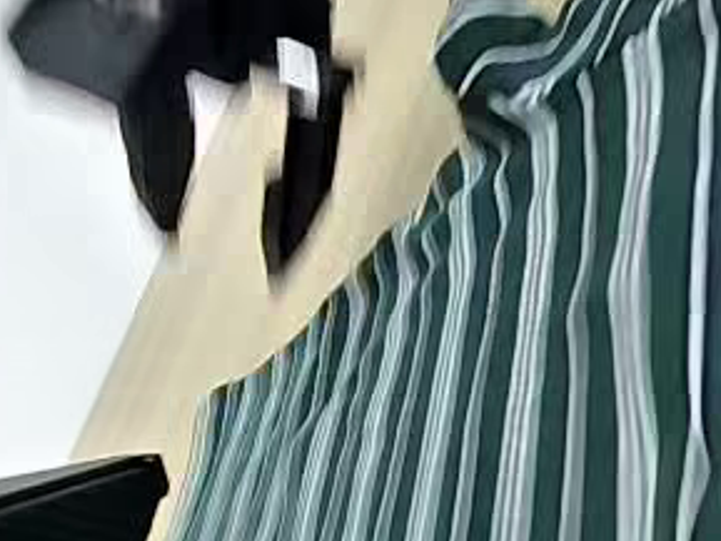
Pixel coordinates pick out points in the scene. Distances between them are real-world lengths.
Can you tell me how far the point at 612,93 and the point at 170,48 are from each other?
146 mm

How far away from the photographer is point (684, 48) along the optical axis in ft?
0.629

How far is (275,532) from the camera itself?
0.286 m

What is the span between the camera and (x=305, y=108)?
0.953ft

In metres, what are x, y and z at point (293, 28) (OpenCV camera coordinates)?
(-0.022, -0.084, 0.298)

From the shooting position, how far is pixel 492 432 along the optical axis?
188 mm

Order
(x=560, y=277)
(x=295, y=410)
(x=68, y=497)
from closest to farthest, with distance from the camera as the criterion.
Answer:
(x=68, y=497)
(x=560, y=277)
(x=295, y=410)

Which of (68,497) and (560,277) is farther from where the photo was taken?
(560,277)

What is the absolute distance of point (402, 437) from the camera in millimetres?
229

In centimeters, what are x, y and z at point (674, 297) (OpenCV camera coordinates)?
(6.6, 0.5, 15.2)

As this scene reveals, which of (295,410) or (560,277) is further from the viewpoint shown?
(295,410)

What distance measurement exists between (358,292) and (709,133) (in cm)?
18.3

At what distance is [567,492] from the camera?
15.3 cm

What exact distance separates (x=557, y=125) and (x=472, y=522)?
126mm

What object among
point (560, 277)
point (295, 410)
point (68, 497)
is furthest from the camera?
point (295, 410)

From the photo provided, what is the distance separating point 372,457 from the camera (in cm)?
24.1

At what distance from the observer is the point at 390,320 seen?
282 millimetres

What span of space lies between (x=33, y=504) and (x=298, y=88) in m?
0.238

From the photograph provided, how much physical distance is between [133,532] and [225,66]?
0.237 metres

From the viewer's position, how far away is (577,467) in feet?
0.504

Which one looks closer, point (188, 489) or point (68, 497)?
point (68, 497)

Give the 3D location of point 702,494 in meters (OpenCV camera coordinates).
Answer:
(0.060, 0.039, 0.121)
